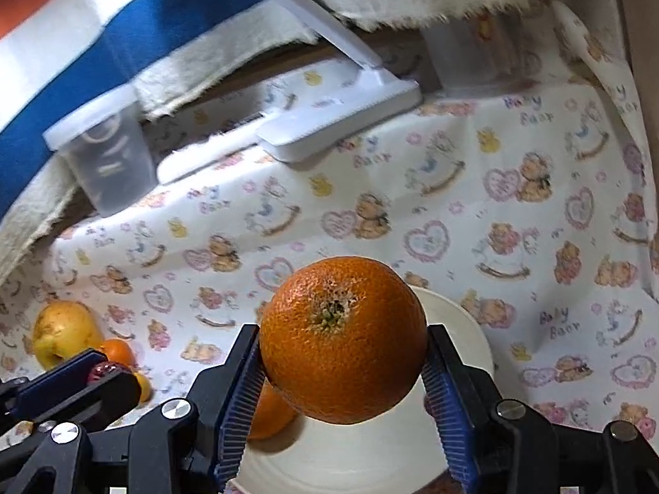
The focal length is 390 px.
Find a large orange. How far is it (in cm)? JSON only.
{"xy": [342, 336], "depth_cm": 9.5}
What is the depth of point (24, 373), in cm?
39.7
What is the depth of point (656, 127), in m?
0.22
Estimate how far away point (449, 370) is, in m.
0.10
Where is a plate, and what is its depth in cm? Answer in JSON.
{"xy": [320, 468], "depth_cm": 21.3}
